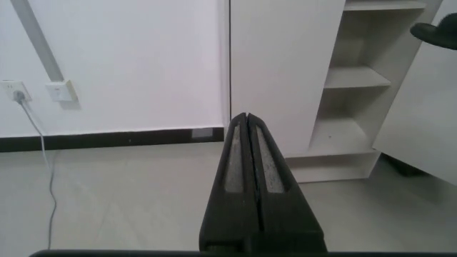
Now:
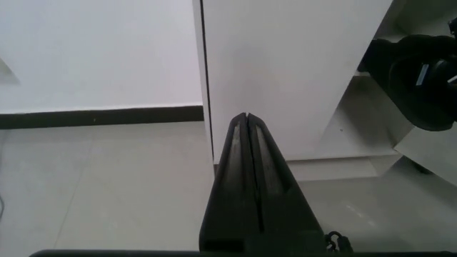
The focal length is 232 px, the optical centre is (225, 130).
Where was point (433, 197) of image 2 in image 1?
[413, 192]
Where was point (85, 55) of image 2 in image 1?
[136, 86]
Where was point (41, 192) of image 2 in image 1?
[88, 194]
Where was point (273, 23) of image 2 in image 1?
[273, 51]
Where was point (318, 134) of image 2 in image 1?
[309, 132]
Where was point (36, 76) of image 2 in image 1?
[96, 103]
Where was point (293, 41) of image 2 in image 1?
[286, 61]
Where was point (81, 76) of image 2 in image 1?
[129, 103]
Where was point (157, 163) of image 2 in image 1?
[183, 171]
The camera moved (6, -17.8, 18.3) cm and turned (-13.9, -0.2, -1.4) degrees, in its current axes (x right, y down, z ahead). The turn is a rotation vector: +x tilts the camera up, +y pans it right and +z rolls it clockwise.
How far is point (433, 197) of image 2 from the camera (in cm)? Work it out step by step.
Match in image 1: (413, 192)
Lens distortion: too large to triangulate
Depth by eye ≈ 73.2 cm
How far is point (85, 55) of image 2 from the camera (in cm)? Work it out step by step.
Match in image 1: (136, 86)
Lens distortion: small
Corrected for the turn = (136, 86) rotated by (13.9, 0.2, 1.4) degrees = (132, 21)
Disparity in x = 132 − 85 = 47 px
Pixels from centre = 132 − 225 = -93 px
Depth = (focal length × move right − pixels from centre × move ahead) ÷ disparity = (232 × 6 − (-93) × 18.3) ÷ 47 = (1392 − (-1701.9)) ÷ 47 = 3093.9 ÷ 47 = 65.8 cm
